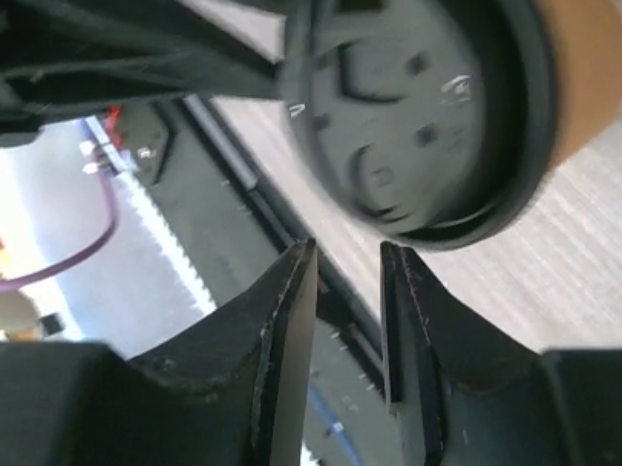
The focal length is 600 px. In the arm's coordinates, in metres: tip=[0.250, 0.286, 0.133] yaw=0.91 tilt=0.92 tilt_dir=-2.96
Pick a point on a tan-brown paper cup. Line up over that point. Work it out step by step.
Tan-brown paper cup: pixel (595, 26)
Going straight down, the gripper lands at: (571, 162)
Error right in the picture ≈ 0.020 m
Error up in the picture ≈ 0.052 m
Picture right, in the arm's axes = (cos(yaw), sin(yaw)) = (cos(0.91), sin(0.91)) = (0.614, 0.790)
Picture up, in the arm's axes = (-sin(yaw), cos(yaw)) = (-0.790, 0.614)
Move = error right · picture right + error up · picture up = 0.020 · (0.614, 0.790) + 0.052 · (-0.790, 0.614) = (-0.029, 0.048) m
Target = tip + move = (0.250, 0.286) + (-0.029, 0.048) = (0.221, 0.334) m
Distance to move = √((-0.029)² + 0.048²) = 0.056 m
Lined up before moving (within 0.02 m)? 0.056 ≥ 0.02, so no
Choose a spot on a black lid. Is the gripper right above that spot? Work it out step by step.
Black lid: pixel (414, 37)
Going straight down, the gripper lands at: (571, 162)
Error right in the picture ≈ 0.007 m, after correcting for the viewing angle (in raw pixels, the point is left of the landing spot)
Error up in the picture ≈ 0.052 m
Picture right, in the arm's axes = (cos(yaw), sin(yaw)) = (cos(0.91), sin(0.91)) = (0.614, 0.790)
Picture up, in the arm's axes = (-sin(yaw), cos(yaw)) = (-0.790, 0.614)
Move = error right · picture right + error up · picture up = 0.007 · (0.614, 0.790) + 0.052 · (-0.790, 0.614) = (-0.037, 0.037) m
Target = tip + move = (0.250, 0.286) + (-0.037, 0.037) = (0.213, 0.323) m
Distance to move = √((-0.037)² + 0.037²) = 0.052 m
Lined up (within 0.02 m)? 0.052 ≥ 0.02, so no
